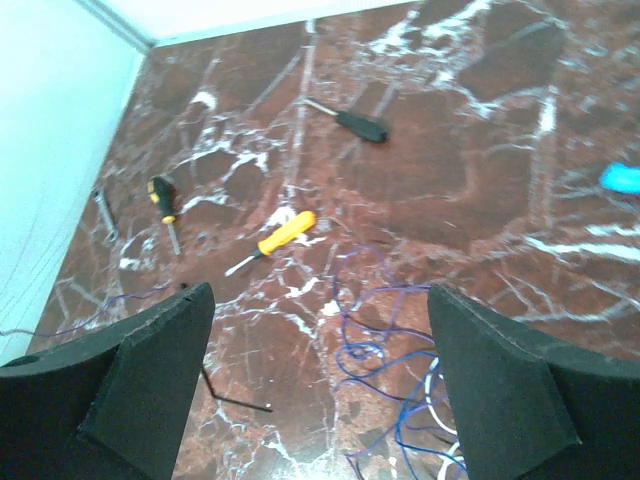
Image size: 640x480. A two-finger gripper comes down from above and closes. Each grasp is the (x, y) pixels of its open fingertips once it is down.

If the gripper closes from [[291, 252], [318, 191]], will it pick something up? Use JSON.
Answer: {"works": false, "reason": "slips"}

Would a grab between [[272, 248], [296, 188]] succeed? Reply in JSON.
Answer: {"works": false, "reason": "finger_hits_object"}

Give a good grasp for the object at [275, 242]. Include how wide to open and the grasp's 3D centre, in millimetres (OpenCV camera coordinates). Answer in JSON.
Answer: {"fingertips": [[269, 234], [278, 258]], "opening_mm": 35, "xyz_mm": [-56, 4, 460]}

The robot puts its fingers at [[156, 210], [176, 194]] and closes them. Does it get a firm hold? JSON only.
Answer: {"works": true}

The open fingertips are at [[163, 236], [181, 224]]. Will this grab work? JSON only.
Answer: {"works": false, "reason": "misses"}

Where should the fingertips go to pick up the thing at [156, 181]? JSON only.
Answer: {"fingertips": [[157, 208], [175, 194]]}

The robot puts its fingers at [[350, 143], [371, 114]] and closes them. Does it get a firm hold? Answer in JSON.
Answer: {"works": true}

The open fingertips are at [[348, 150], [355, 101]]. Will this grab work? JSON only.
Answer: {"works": true}

